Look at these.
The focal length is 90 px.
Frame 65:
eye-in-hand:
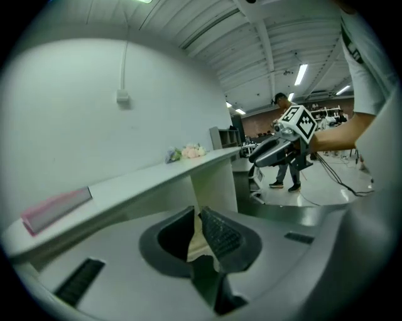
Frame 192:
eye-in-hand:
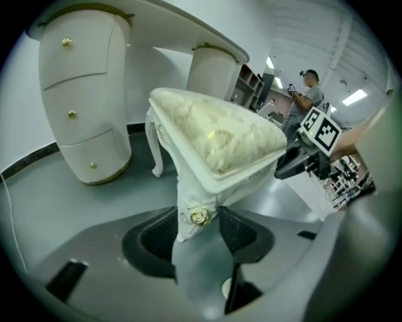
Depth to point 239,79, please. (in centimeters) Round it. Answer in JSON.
{"value_cm": 94}
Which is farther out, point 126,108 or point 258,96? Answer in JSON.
{"value": "point 258,96"}
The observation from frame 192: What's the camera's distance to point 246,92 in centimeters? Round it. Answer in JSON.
{"value_cm": 123}
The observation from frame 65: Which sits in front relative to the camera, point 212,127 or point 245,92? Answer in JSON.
{"value": "point 212,127"}
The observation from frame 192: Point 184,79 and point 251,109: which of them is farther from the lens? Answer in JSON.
{"value": "point 251,109"}
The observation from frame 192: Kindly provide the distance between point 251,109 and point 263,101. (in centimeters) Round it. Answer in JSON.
{"value_cm": 63}
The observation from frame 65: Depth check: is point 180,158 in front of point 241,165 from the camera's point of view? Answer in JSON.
{"value": true}
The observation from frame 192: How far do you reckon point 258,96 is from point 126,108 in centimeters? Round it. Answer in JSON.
{"value_cm": 206}
